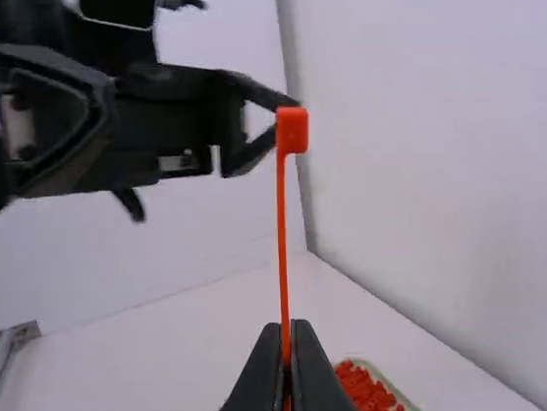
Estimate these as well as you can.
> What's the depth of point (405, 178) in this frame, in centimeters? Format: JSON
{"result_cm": 64.0}
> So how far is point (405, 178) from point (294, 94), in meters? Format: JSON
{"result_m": 0.386}
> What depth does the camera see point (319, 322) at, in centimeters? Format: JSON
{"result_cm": 70.8}
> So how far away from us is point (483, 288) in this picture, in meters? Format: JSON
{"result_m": 0.538}
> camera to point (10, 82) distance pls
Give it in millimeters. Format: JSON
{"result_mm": 159}
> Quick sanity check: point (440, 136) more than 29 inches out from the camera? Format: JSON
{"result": false}
